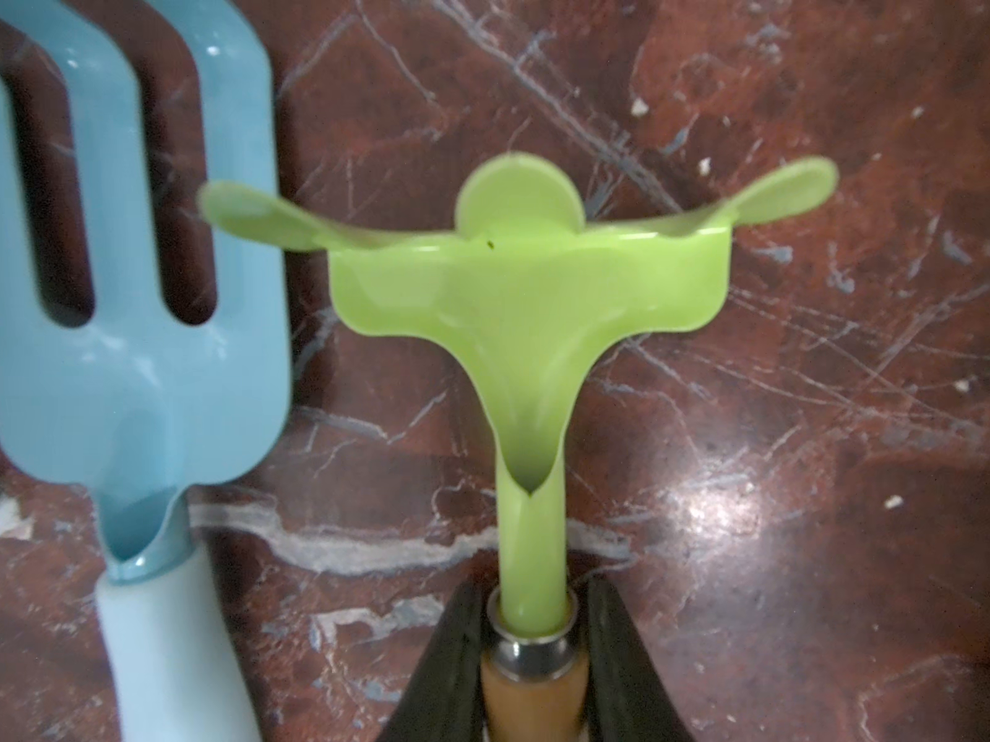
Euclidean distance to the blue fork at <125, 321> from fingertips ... 10 centimeters.
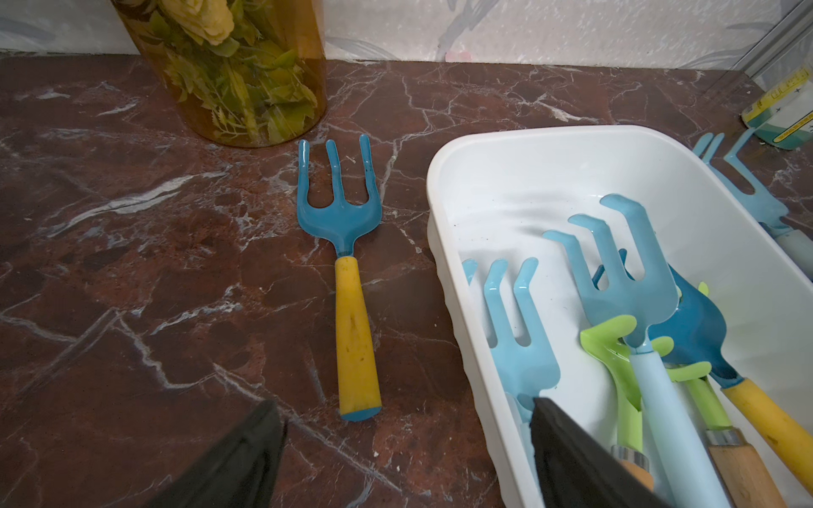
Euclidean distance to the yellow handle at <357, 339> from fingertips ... 9 centimeters.
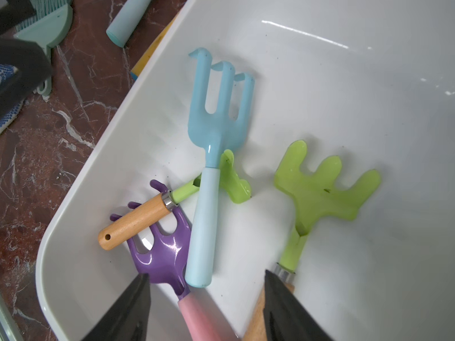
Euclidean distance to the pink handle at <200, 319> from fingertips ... 10 centimeters.
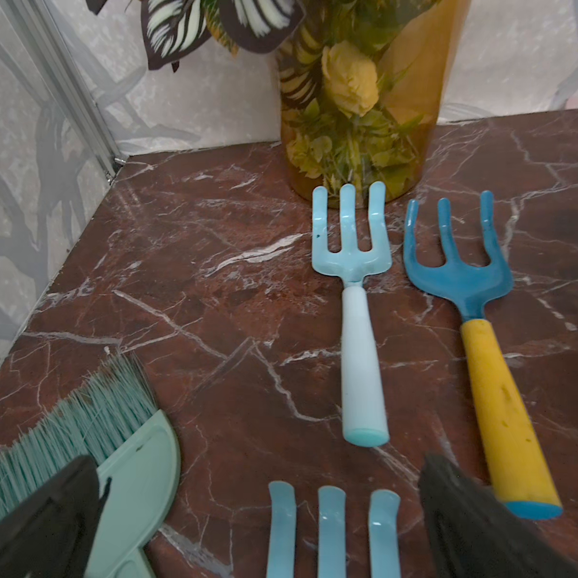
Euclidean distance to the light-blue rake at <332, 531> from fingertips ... 11 centimeters.
